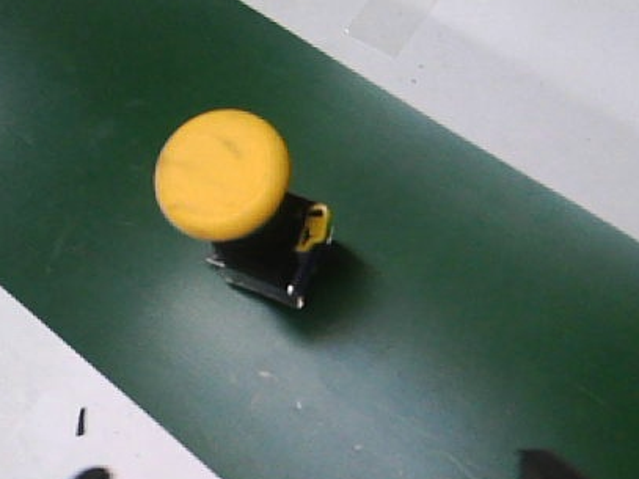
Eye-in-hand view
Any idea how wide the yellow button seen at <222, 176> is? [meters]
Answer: 0.035 m
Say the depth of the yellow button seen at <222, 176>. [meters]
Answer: 0.195 m
